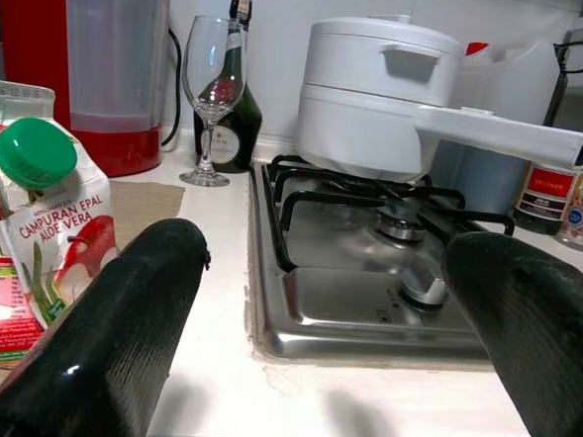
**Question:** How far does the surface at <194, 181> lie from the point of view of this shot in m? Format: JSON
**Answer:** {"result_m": 0.503}

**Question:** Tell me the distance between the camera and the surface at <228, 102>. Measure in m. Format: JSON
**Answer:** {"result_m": 0.504}

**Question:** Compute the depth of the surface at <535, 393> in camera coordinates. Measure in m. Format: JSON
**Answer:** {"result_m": 0.071}

